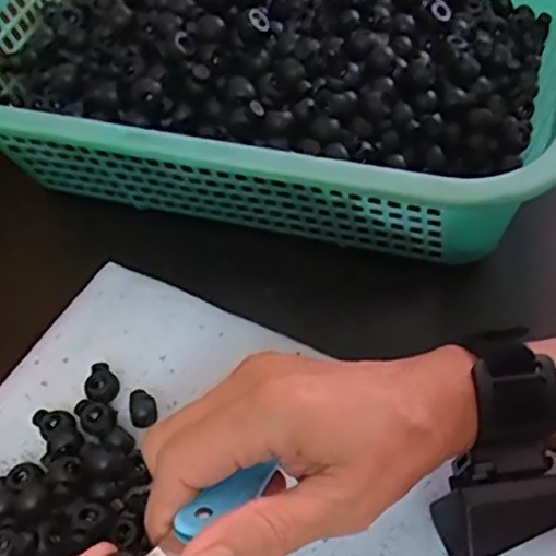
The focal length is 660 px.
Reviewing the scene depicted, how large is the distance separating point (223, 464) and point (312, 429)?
0.112ft

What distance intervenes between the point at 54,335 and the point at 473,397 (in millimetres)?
260

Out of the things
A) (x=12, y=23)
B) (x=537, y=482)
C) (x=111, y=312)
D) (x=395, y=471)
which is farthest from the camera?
(x=12, y=23)

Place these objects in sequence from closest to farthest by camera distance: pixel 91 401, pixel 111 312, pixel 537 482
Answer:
pixel 537 482 → pixel 91 401 → pixel 111 312

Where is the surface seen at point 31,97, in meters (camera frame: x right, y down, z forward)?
(-0.151, -0.110, 0.446)

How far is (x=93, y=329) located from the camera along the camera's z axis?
1.324ft

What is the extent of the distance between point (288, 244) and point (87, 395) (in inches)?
6.28

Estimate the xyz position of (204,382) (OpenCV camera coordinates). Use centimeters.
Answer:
(-4.0, 5.9, 37.3)

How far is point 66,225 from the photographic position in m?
0.47

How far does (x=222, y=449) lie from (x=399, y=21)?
0.30 meters

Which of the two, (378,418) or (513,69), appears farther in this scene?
(513,69)

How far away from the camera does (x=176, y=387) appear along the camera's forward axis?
373 mm

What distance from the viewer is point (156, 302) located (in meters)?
0.41

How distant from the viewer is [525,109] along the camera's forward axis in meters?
0.42

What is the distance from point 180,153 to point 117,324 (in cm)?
11.4

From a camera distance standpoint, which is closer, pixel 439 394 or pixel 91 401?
pixel 439 394

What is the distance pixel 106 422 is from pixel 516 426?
204mm

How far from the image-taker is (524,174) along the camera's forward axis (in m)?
0.30

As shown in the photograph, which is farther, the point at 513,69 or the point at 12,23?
the point at 12,23

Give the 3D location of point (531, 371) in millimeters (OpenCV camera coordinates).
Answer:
(105, 39, 261)

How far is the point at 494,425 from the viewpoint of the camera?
258mm

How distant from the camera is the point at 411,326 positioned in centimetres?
42.5

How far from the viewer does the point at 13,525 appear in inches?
12.46
